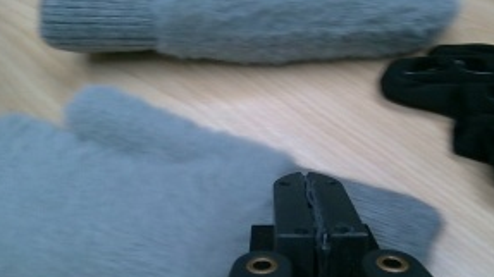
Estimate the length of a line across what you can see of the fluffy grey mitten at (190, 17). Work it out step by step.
Physical size ≈ 21.8 cm
Opposite edges: (40, 17), (453, 17)
Size in the image = 453 - 40 = 413 px
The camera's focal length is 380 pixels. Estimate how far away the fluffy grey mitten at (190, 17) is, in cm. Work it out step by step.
Depth = focal length × physical size / size in the image = 380 × 21.8 / 413 = 20.1 cm
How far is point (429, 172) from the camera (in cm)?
17.6
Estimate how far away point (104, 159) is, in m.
0.179
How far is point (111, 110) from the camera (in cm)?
18.3
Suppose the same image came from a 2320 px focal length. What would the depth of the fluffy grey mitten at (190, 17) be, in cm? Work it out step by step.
Depth = focal length × physical size / size in the image = 2320 × 21.8 / 413 = 122.5 cm
